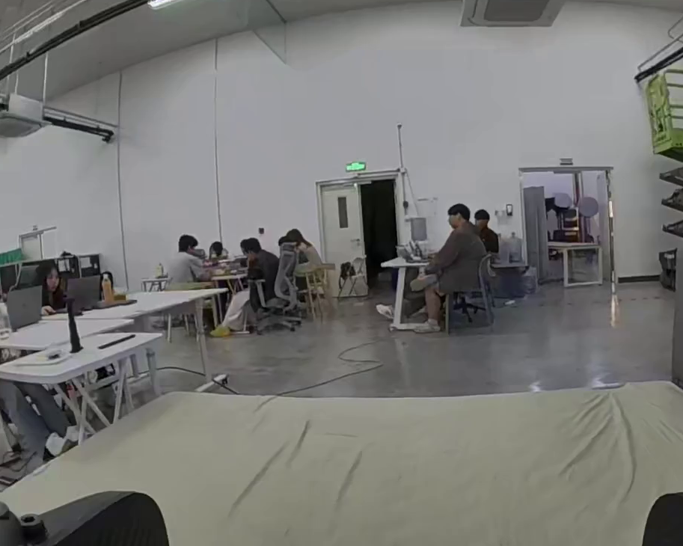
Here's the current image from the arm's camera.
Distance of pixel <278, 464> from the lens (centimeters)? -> It's about 102.7 cm away.
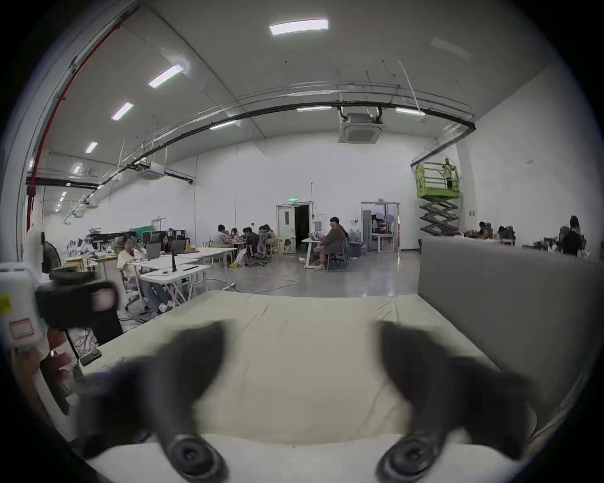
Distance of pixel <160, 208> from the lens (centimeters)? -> It's about 833.1 cm away.
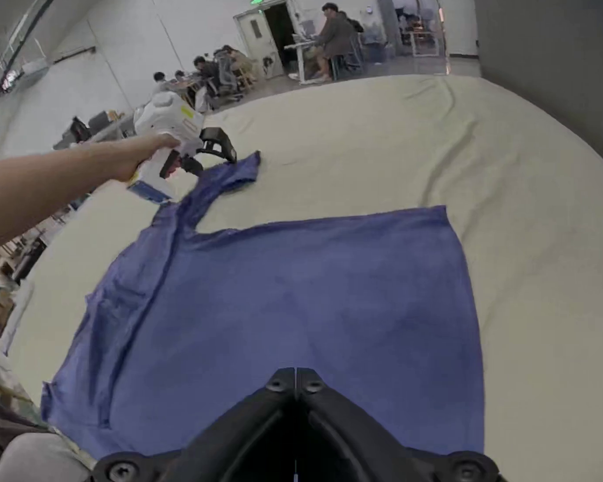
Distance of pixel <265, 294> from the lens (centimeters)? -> It's about 27.0 cm away.
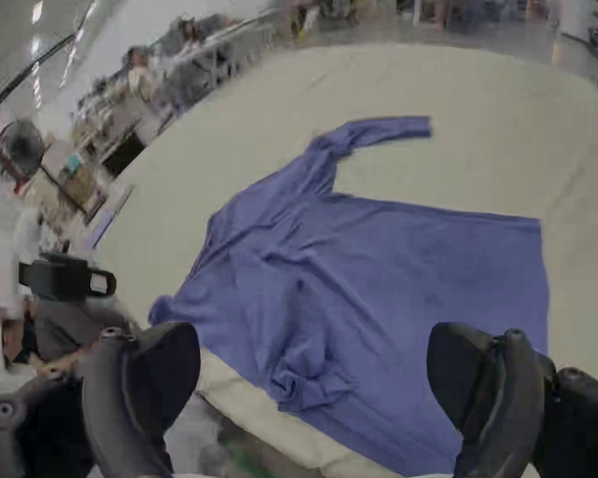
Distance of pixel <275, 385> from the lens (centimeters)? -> It's about 28.2 cm away.
